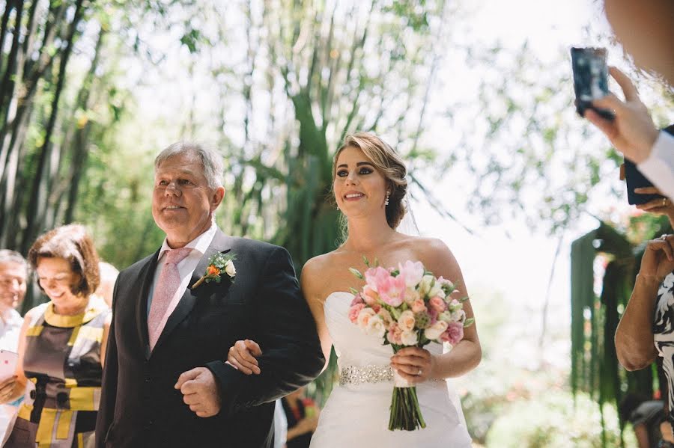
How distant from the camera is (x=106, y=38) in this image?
8.52 metres

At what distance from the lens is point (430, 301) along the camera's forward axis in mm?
2588

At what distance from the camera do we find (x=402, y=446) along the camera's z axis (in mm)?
2859

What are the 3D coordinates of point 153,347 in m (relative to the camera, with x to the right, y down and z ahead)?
(-0.81, 0.54, 2.95)

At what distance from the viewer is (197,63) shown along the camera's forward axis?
977 cm

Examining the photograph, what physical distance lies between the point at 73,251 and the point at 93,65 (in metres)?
4.45

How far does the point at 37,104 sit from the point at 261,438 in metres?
5.35

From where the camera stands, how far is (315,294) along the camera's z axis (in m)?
3.34

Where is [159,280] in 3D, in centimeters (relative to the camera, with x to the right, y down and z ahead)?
(-85, 27, 319)

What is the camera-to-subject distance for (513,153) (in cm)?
968

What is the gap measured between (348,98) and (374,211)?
5.68 metres

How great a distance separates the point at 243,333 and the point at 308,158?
3.48 metres

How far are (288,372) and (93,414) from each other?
4.67 feet

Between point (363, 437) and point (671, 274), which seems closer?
point (671, 274)

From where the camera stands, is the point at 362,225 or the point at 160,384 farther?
the point at 362,225

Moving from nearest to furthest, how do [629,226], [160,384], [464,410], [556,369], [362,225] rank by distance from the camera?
[160,384]
[362,225]
[629,226]
[464,410]
[556,369]

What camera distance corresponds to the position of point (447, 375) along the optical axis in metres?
2.92

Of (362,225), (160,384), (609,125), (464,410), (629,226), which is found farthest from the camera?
(464,410)

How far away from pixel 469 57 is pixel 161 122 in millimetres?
7751

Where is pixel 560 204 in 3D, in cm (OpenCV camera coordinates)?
(316, -28, 948)

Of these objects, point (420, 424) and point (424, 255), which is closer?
point (420, 424)

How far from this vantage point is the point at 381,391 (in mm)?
3018

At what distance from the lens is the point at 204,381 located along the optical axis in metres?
2.64
